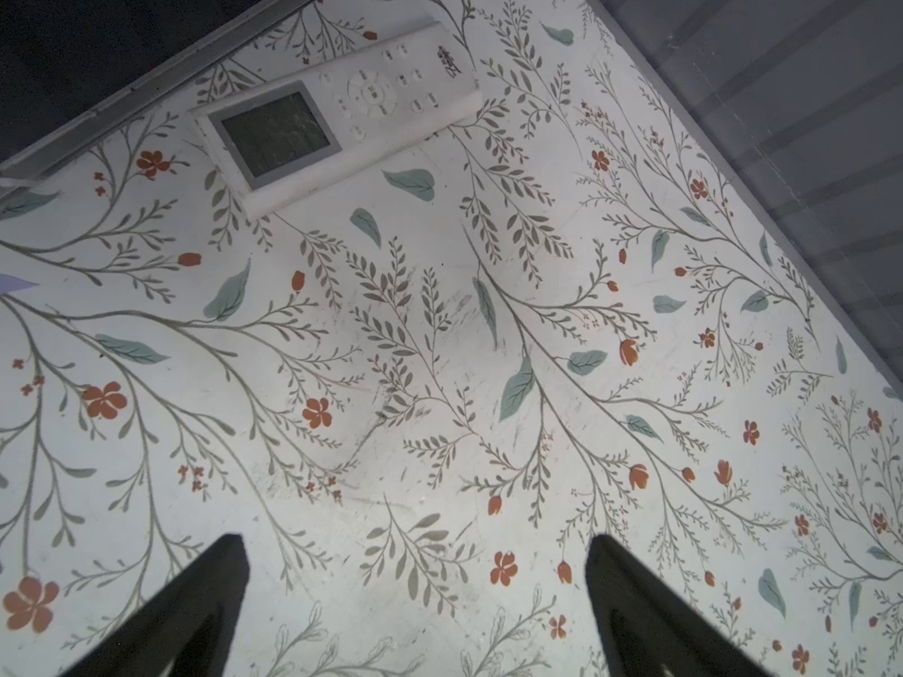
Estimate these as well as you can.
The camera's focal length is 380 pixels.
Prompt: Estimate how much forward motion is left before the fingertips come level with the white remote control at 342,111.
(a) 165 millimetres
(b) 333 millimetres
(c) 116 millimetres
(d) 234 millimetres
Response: a

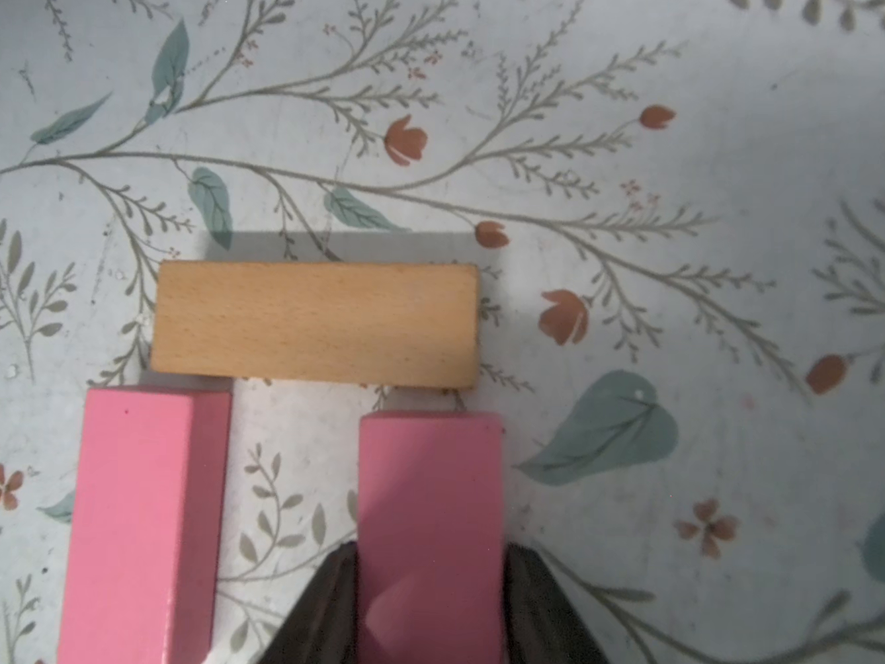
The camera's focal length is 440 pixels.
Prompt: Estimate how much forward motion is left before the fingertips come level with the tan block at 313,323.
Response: 23 millimetres

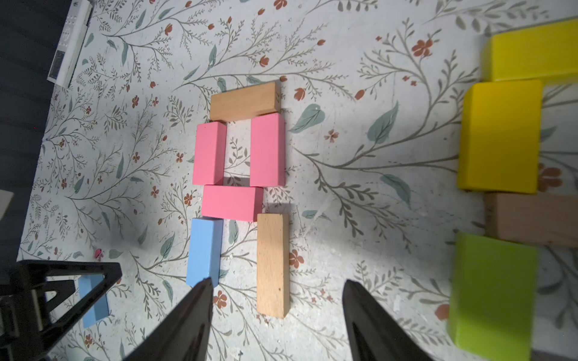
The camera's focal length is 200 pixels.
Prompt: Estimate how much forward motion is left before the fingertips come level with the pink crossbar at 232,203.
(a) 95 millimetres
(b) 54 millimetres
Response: a

